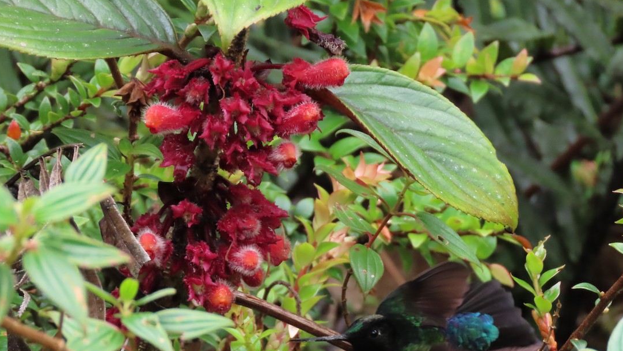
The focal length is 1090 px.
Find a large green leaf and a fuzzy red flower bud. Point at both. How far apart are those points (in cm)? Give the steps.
Large green leaf: at (429, 141), depth ≈ 46.7 cm
Fuzzy red flower bud: at (316, 73), depth ≈ 45.2 cm
Offset in the image plane ≈ 5.5 cm
Depth offset = 46.7 - 45.2 = 1.5 cm
Distance = √(offset in the image plane² + depth offset²) = √(5.5² + 1.5²) = 5.7 cm
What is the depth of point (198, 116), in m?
0.435
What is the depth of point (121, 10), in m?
0.465
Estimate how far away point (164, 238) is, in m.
0.453
